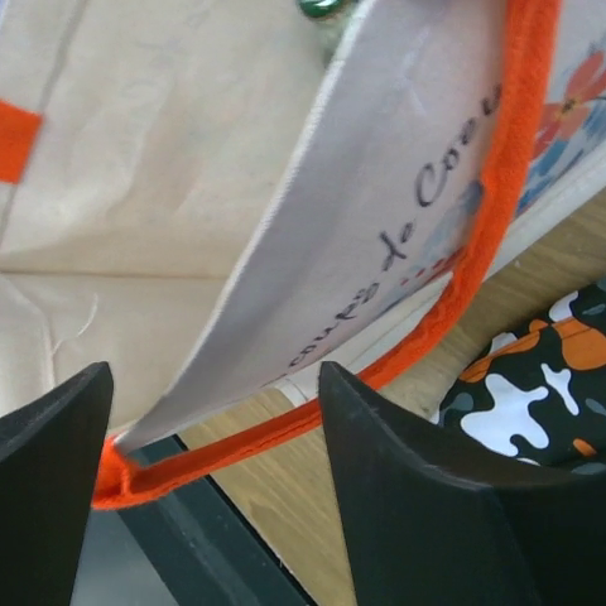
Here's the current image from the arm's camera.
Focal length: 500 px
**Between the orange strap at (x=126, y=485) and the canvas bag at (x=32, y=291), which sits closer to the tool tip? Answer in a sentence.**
The orange strap is nearer.

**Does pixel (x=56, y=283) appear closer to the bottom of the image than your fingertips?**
No.

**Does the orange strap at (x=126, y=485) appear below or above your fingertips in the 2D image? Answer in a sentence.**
The orange strap at (x=126, y=485) appears below the fingertips in the 2D image.

